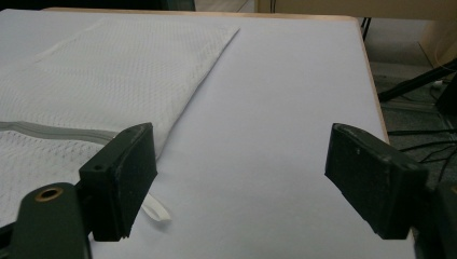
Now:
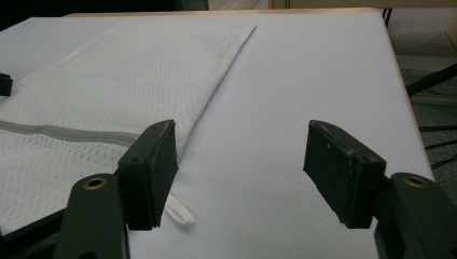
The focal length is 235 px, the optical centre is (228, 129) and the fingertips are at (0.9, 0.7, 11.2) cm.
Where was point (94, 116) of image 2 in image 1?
[71, 113]
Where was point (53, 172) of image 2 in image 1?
[25, 170]
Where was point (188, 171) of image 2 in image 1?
[166, 169]
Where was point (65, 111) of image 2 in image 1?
[40, 108]
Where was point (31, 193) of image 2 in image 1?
[0, 191]
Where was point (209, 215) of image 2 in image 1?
[186, 213]
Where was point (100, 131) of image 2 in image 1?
[77, 128]
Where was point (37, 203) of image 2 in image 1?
[6, 202]
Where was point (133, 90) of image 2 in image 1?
[113, 88]
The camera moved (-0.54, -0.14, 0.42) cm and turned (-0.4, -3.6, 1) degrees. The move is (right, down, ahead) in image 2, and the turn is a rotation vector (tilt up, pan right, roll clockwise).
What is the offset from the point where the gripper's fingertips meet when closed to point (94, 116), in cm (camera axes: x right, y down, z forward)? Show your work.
Match in image 1: (71, 113)
Lens distortion: small
Without the rotation = (71, 113) rotated by (0.4, 3.6, -1) degrees = (91, 115)
Shift in x = 91 − 94 = -3 px, too small to triangulate
Depth ≈ 25.9 cm
Right of the camera = (x − centre x) × depth / focal length = (94 − 228) × 25.9 / 235 = -14.8 cm
Down from the camera = (y − centre y) × depth / focal length = (116 − 129) × 25.9 / 235 = -1.4 cm
Offset = (right, down, depth) − fingertips = (-14.8, -1.4, 25.9) − (0.9, 0.7, 11.2) = (-15.7, -2.1, 14.7) cm
Between the fingers? no
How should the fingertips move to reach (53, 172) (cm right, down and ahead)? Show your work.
Match in image 1: (25, 170)
Lens distortion: small
Without the rotation = (25, 170) rotated by (0.4, 3.6, -1) degrees = (50, 170)
Shift in x = 50 − 53 = -3 px, too small to triangulate
Depth ≈ 20.5 cm
Right of the camera = (x − centre x) × depth / focal length = (53 − 228) × 20.5 / 235 = -15.3 cm
Down from the camera = (y − centre y) × depth / focal length = (172 − 129) × 20.5 / 235 = 3.8 cm
Offset = (right, down, depth) − fingertips = (-15.3, 3.8, 20.5) − (0.9, 0.7, 11.2) = (-16.2, 3.1, 9.3) cm
Between the fingers? no
